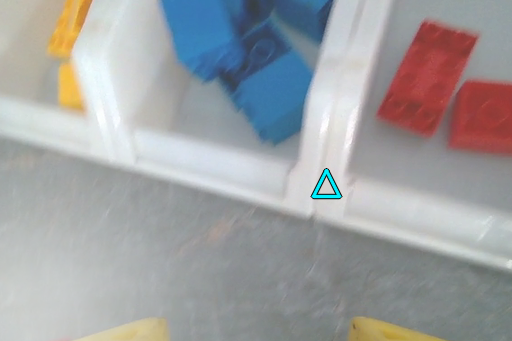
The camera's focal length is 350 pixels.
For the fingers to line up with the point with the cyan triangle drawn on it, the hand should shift 0.031 m to the right.
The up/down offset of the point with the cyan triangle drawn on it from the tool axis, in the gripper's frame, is 0.009 m up.
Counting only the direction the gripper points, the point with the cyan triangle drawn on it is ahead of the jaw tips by 0.082 m.
